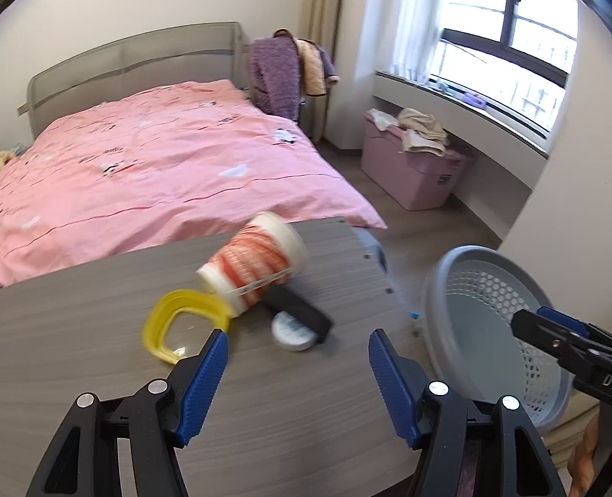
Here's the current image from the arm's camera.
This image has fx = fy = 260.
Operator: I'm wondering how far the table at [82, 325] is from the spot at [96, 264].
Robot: 90 millimetres
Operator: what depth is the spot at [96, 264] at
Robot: 255 millimetres
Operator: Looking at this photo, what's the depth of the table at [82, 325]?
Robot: 195 millimetres
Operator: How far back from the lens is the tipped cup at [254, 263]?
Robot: 213 millimetres
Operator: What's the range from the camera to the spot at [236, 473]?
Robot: 133 millimetres
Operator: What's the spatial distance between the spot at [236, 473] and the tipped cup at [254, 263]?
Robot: 169 millimetres
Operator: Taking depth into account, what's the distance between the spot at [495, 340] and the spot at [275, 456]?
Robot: 403 millimetres
